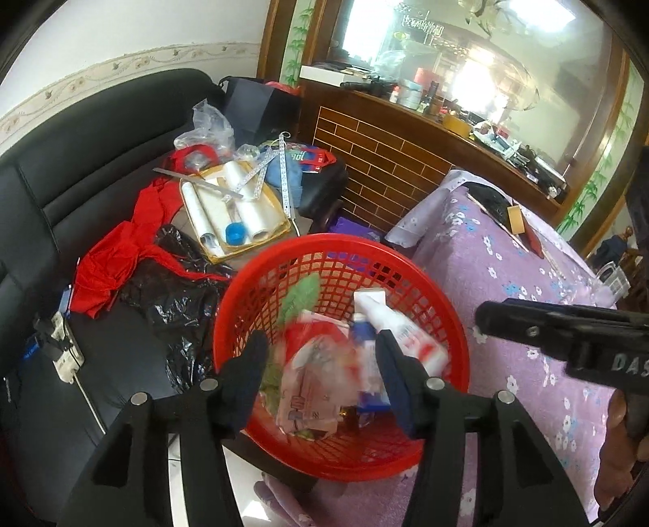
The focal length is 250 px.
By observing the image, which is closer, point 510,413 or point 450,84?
point 510,413

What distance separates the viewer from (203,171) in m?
0.660

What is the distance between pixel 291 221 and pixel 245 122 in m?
0.475

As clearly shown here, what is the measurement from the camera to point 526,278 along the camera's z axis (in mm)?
349

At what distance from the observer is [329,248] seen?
0.765 ft

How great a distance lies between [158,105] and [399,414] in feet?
3.284

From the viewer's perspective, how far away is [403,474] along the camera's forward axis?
14.2cm

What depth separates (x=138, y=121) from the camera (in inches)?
21.28

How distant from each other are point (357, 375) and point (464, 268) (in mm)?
223

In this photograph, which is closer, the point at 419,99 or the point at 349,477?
the point at 349,477

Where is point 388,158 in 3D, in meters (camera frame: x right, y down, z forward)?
(0.254, -0.433, 0.871)

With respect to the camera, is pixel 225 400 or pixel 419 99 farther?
pixel 419 99

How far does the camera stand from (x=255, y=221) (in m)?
0.608

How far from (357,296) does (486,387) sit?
17.3 centimetres

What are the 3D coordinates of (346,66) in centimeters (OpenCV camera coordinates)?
(9.9, -87.7, 80.1)

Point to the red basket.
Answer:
(341,457)

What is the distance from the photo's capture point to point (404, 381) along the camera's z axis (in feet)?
0.259

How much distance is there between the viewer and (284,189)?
2.428 feet
